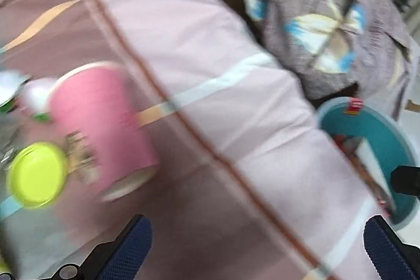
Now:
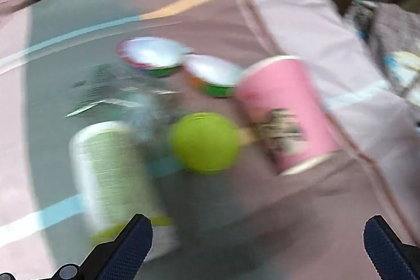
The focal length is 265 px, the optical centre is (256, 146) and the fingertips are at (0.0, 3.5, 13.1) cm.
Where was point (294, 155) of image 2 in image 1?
[96, 182]
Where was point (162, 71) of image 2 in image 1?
[5, 107]
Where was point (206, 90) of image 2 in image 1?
[35, 118]
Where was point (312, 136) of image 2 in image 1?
[105, 159]
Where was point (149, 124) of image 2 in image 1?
out of view
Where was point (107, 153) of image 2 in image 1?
out of view
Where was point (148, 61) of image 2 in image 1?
out of view
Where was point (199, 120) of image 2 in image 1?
[28, 154]
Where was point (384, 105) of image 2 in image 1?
[260, 85]
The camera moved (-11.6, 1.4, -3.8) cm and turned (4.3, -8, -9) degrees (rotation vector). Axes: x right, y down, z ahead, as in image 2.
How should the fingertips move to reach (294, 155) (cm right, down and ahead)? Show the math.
In image 1: (96, 182)
Lens distortion: too large to triangulate
Estimated depth ≈ 19.7 cm
Right of the camera = (x - centre x) · depth / focal length = (294 - 256) · 19.7 / 265 = 2.8 cm
Down from the camera = (y - centre y) · depth / focal length = (155 - 146) · 19.7 / 265 = 0.7 cm
Offset = (right, down, depth) - fingertips = (2.8, 0.7, 19.7) - (0.0, 3.5, 13.1) = (2.8, -2.8, 6.6) cm
Between the fingers? no
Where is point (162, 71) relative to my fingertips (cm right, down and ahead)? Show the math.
In image 1: (5, 107)
Lens distortion: too large to triangulate
Estimated depth ≈ 23.3 cm
Right of the camera ≈ -8.8 cm
Down from the camera ≈ -7.1 cm
Offset = (right, down, depth) - fingertips = (-8.8, -7.1, 23.3) - (0.0, 3.5, 13.1) = (-8.8, -10.6, 10.2) cm
Between the fingers? no
